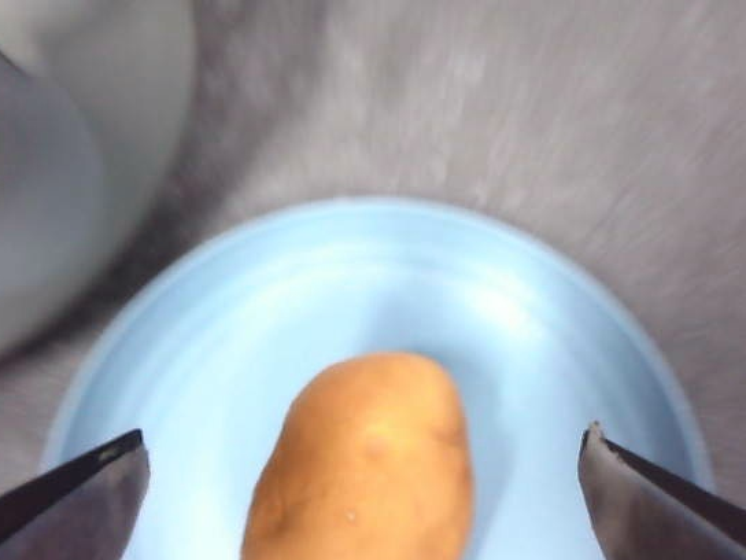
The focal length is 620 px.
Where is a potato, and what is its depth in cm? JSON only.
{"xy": [359, 515], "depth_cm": 15.3}
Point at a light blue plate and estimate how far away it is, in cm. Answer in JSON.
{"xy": [325, 282], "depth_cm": 22.7}
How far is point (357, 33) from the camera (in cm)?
26.9
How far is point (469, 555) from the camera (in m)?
0.202
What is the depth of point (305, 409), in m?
0.170
